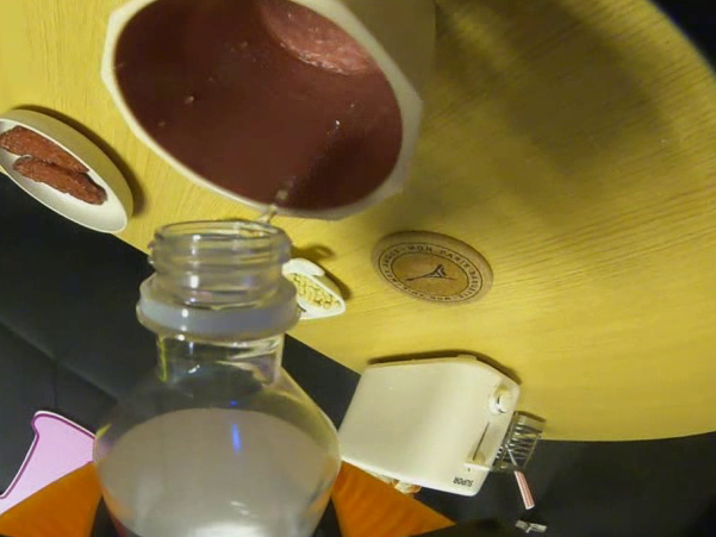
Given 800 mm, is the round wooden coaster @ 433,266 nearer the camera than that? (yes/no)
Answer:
yes
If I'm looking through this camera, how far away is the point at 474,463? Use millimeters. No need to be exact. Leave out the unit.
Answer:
360
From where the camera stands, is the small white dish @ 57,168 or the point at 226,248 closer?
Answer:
point at 226,248
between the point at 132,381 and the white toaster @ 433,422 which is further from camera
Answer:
point at 132,381
